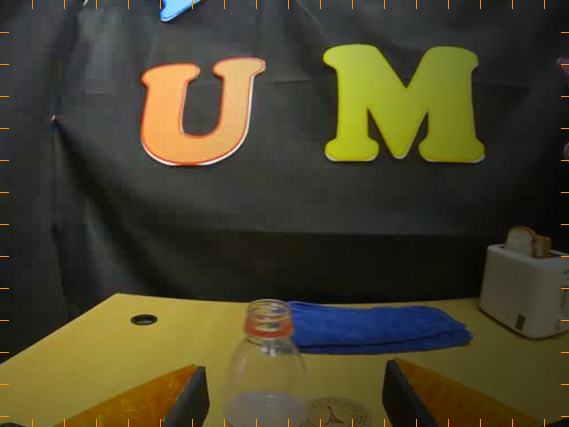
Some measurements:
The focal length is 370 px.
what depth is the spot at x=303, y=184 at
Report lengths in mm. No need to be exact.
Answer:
733 millimeters
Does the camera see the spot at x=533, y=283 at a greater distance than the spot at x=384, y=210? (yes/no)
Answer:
No
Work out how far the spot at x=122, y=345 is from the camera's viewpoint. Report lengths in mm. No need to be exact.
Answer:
510 millimeters
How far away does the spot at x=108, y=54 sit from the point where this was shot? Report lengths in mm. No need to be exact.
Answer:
784 millimeters
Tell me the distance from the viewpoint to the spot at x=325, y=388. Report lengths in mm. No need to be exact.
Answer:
410 millimeters
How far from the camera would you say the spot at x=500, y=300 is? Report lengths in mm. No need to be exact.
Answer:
576 millimeters
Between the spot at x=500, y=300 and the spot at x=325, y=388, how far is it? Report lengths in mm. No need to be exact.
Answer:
402 millimeters
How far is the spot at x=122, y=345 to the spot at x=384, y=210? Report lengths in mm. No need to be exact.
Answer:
571 millimeters
